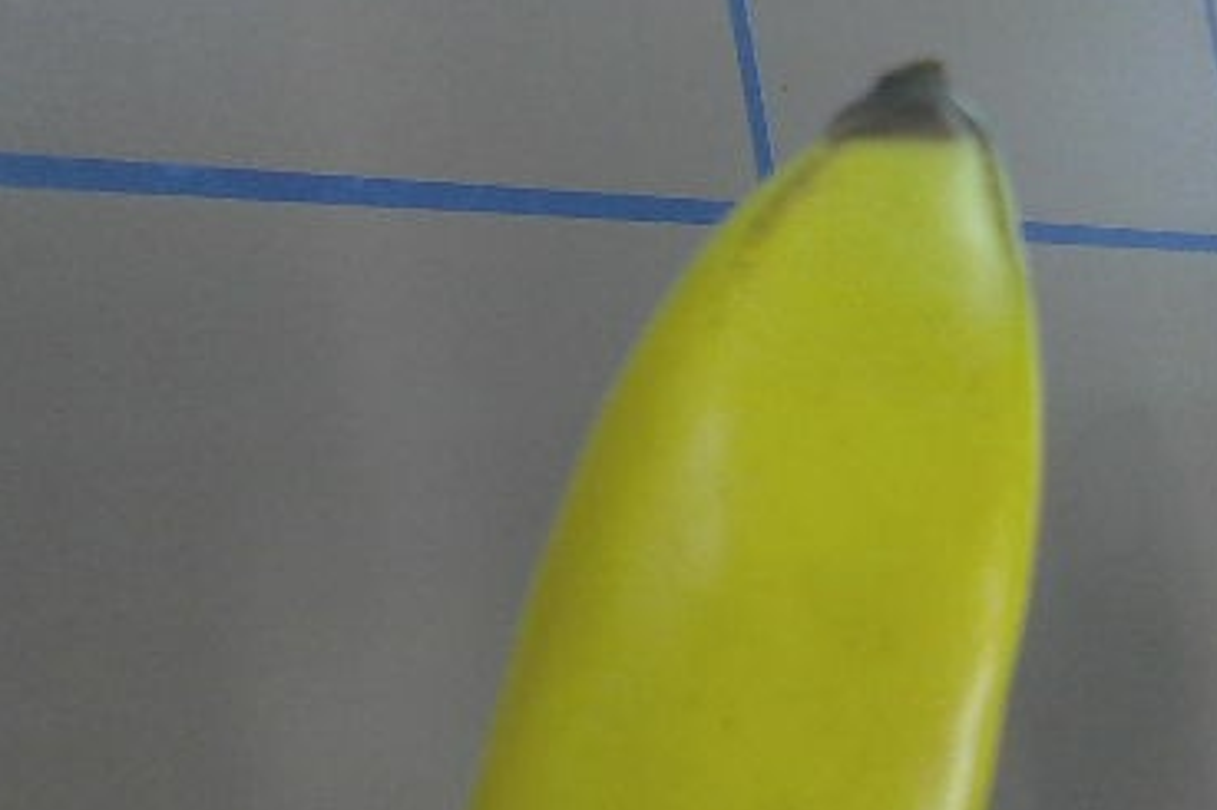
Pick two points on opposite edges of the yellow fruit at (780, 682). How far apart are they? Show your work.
True span: about 4.1 cm
Opposite edges: (525, 617), (996, 737)
Apparent span = sqrt((996 - 525)^2 + (737 - 617)^2) = 486 px
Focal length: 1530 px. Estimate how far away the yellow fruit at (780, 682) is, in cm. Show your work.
Depth = focal length * true span / apparent span = 1530 * 4.1 / 486 = 12.9 cm
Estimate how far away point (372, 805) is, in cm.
47.4
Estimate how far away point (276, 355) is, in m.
0.481
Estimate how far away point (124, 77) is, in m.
0.468
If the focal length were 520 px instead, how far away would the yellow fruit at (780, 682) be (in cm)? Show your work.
Depth = focal length * true span / apparent span = 520 * 4.1 / 486 = 4.4 cm
